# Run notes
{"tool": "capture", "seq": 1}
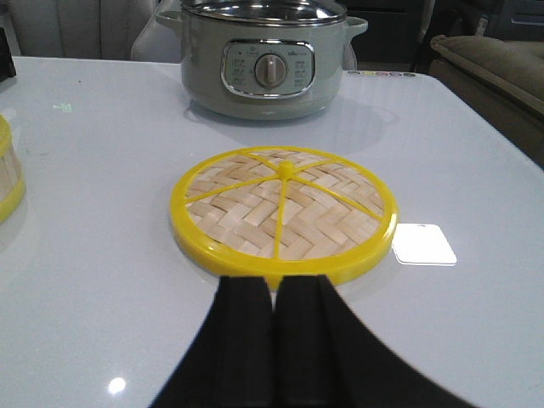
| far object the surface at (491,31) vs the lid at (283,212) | The surface at (491,31) |
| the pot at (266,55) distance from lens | 52cm |
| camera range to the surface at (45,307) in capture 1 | 30cm |
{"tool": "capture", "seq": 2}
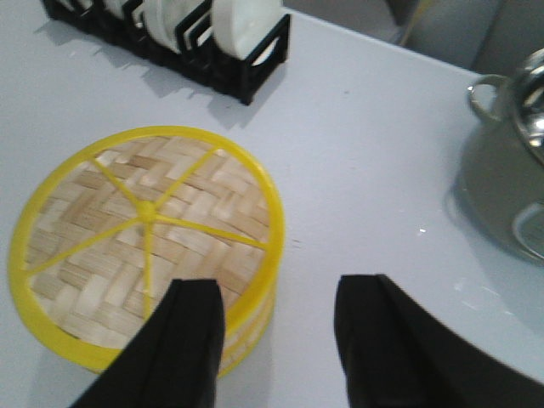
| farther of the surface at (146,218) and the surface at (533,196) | The surface at (533,196) |
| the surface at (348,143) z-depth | 58cm |
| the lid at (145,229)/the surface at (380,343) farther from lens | The lid at (145,229) |
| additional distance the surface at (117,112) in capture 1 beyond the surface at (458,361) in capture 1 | 32cm |
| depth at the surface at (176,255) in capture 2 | 32cm |
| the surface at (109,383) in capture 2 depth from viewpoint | 7cm |
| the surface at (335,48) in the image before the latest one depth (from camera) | 57cm |
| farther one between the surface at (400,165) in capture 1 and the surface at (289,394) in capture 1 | The surface at (400,165) in capture 1 |
